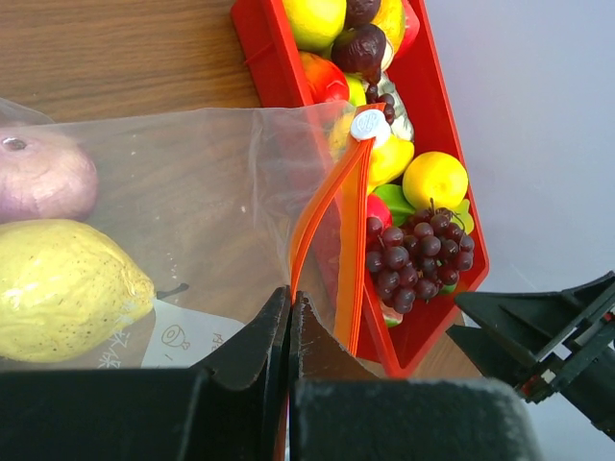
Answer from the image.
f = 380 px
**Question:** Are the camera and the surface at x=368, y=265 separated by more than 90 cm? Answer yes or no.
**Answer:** no

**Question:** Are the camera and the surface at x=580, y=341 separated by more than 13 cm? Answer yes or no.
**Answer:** yes

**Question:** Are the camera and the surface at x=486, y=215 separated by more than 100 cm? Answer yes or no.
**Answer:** no

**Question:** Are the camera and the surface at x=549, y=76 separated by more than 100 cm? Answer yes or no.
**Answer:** no

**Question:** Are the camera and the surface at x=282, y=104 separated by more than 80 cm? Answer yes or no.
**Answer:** no

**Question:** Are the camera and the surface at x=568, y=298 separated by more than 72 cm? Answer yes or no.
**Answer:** no

